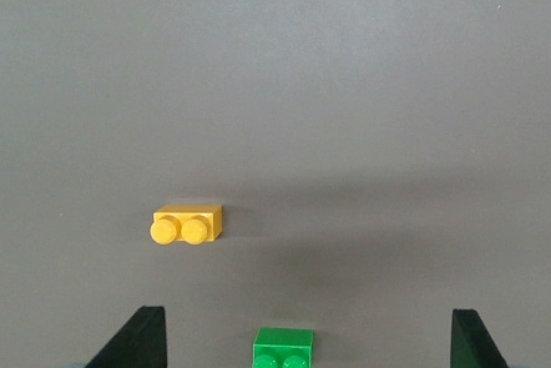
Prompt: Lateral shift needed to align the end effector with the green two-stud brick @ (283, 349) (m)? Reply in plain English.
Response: Measured sideways from the fingers, the position of the green two-stud brick @ (283, 349) is 0.053 metres to the left.

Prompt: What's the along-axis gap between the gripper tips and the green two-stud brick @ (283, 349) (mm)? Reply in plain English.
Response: The forward offset of the green two-stud brick @ (283, 349) from the gripper's fingertips along the tool axis is 336 millimetres.

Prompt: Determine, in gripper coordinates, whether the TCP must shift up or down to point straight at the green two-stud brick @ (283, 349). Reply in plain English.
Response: For pointing at the green two-stud brick @ (283, 349), the required vertical shift in the gripper's frame is down.

